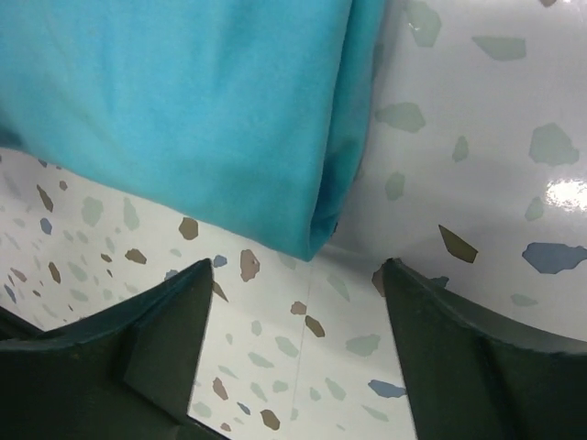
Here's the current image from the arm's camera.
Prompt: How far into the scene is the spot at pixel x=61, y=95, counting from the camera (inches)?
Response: around 6.5 inches

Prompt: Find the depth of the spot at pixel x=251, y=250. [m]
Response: around 0.182 metres

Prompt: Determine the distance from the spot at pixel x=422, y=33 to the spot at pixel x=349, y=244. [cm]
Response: around 8.3 centimetres

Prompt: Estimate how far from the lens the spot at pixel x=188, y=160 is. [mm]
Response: around 136 millimetres

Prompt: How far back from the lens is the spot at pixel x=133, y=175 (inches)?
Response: around 6.2 inches

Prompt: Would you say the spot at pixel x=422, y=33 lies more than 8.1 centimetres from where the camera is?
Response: yes

